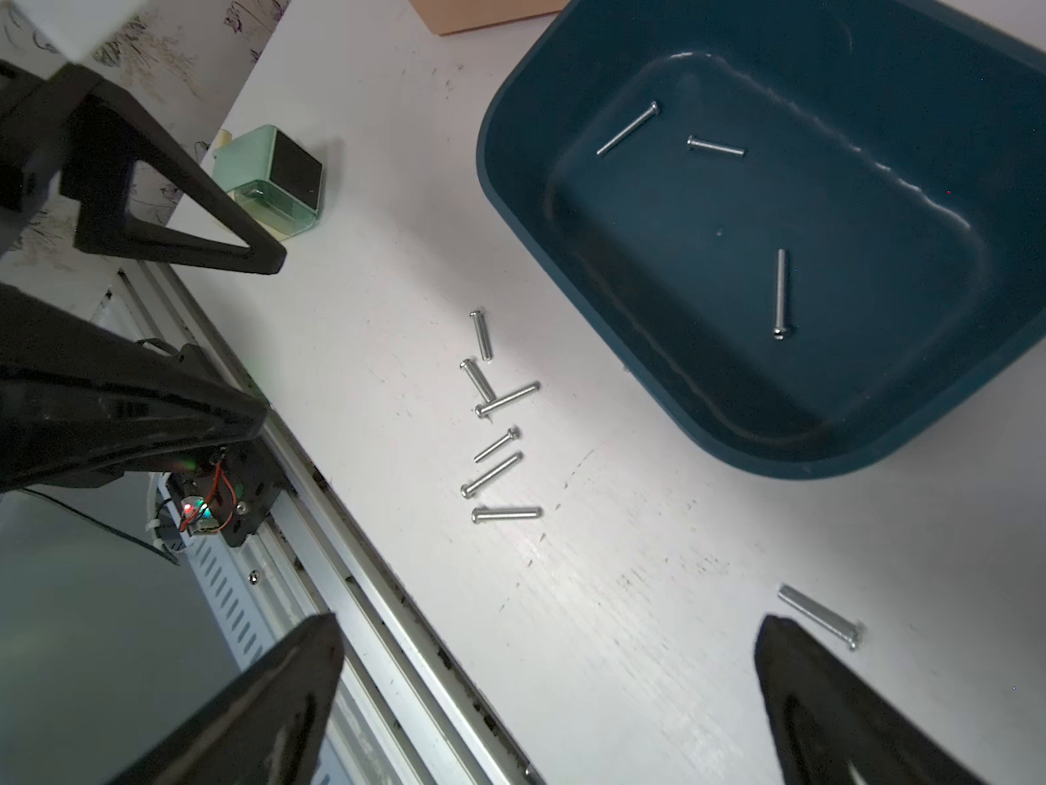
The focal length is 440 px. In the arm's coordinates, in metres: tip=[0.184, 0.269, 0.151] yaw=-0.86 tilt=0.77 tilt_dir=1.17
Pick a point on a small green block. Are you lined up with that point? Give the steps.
Small green block: pixel (271, 181)
Where the gripper would land if lowered straight down: (652, 555)
Gap right in the picture ≈ -0.279 m
Gap up in the picture ≈ 0.252 m
Picture right, in the arm's axes = (cos(yaw), sin(yaw)) = (cos(-0.86), sin(-0.86)) = (0.652, -0.758)
Picture up, in the arm's axes = (-sin(yaw), cos(yaw)) = (0.758, 0.652)
Move = gap right * picture right + gap up * picture up = -0.279 * (0.652, -0.758) + 0.252 * (0.758, 0.652) = (0.009, 0.376) m
Target = tip + move = (0.184, 0.269) + (0.009, 0.376) = (0.193, 0.645) m
Length of the move = sqrt(0.009^2 + 0.376^2) = 0.376 m
Lined up (within 0.02 m)? 0.376 >= 0.02, so no
